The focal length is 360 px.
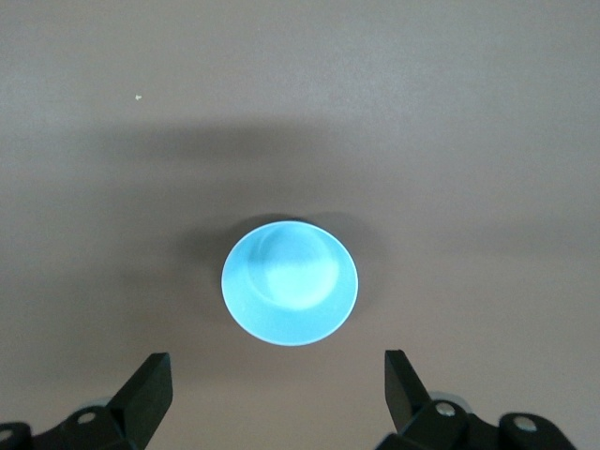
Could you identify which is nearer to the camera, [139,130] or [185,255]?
[139,130]

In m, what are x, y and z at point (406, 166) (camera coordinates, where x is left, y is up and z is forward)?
(-0.096, 0.055, 0.333)

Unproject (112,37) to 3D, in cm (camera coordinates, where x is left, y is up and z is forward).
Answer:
(16.2, 16.2, 30.7)

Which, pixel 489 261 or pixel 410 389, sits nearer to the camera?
pixel 410 389

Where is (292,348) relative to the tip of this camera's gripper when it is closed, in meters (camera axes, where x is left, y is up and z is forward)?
(-0.001, -0.071, 0.225)

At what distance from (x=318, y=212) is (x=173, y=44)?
193 mm

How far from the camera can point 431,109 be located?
0.32m

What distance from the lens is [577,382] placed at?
1.295 ft

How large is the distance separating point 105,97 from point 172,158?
7.8 cm

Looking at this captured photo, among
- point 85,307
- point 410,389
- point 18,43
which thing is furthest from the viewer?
point 85,307

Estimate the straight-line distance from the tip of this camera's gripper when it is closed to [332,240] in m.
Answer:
0.17

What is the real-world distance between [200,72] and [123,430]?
284mm

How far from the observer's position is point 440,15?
298 millimetres

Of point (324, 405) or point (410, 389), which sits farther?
point (324, 405)

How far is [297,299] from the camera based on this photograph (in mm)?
367

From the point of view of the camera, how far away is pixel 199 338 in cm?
38.7

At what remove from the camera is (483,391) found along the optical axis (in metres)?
0.40

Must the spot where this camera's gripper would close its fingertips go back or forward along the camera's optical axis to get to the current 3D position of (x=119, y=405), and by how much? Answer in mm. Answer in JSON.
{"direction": "back", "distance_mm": 50}

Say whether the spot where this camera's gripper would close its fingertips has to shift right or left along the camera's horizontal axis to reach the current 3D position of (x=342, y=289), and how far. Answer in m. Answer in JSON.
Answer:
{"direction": "right", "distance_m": 0.049}

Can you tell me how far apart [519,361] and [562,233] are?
0.15 meters

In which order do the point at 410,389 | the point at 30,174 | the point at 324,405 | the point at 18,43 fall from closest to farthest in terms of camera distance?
the point at 410,389 < the point at 18,43 < the point at 30,174 < the point at 324,405

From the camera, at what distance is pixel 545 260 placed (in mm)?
356

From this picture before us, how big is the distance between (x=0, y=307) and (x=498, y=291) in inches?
20.42

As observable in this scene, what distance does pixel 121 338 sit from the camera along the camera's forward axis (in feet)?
1.27

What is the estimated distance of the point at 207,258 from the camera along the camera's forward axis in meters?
0.36

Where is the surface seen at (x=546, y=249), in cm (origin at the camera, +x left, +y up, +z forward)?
(-23.9, -2.3, 35.3)

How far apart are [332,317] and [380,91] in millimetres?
209
